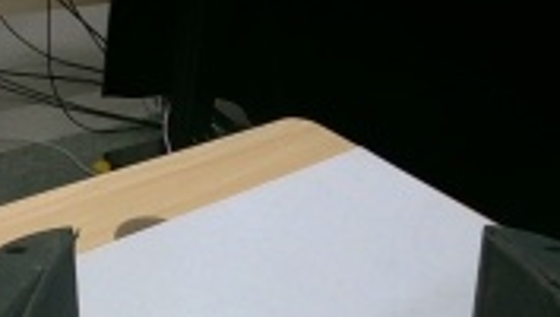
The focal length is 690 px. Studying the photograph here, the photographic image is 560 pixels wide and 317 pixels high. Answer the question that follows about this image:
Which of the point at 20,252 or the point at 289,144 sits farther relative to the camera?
the point at 289,144

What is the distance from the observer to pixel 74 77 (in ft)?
7.25

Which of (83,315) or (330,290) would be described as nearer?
(83,315)

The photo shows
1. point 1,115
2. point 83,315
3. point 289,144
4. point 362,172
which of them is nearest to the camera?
point 83,315

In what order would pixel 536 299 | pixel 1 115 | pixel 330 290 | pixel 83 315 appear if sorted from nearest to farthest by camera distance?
1. pixel 536 299
2. pixel 83 315
3. pixel 330 290
4. pixel 1 115

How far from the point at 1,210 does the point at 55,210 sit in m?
0.04

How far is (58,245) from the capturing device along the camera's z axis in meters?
0.09

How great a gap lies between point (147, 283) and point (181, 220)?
0.07 metres

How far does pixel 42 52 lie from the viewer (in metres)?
2.33

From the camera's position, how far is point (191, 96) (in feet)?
5.44

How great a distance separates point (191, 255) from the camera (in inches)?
16.71

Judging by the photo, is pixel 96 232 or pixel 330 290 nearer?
pixel 330 290

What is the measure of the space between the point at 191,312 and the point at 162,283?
1.11 inches

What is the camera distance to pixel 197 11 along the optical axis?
1.56 meters

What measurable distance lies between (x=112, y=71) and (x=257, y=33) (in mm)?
384

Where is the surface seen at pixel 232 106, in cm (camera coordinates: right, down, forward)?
(-12.6, -13.2, 179.3)

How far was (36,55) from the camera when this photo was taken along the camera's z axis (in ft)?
7.51

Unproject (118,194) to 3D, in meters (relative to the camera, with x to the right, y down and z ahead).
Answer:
(-0.121, 0.027, 0.503)

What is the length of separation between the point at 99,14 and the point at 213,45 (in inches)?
19.01

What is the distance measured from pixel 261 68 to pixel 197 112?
0.641 ft

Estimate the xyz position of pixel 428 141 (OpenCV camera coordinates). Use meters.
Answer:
(0.282, -0.030, 1.357)

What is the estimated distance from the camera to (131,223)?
47.7 centimetres

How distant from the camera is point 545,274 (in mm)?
87
